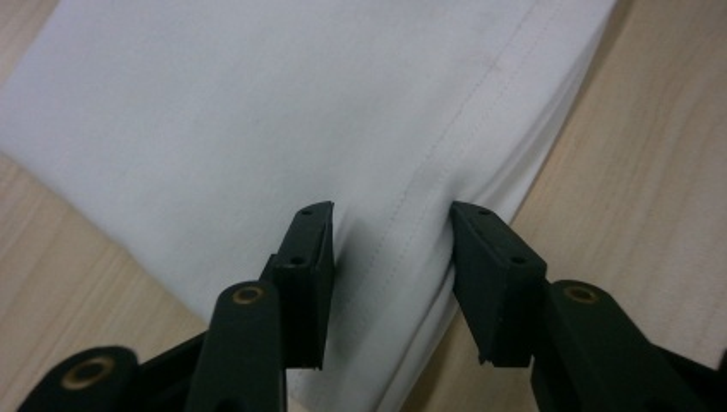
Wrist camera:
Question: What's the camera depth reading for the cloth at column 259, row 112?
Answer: about 0.123m

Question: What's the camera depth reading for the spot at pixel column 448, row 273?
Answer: about 0.091m

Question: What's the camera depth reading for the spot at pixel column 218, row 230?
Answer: about 0.114m

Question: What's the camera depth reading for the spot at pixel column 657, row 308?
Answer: about 0.098m

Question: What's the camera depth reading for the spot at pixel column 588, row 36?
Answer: about 0.101m

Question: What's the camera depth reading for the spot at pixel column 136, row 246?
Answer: about 0.137m

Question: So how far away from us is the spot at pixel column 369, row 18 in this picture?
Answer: about 0.123m

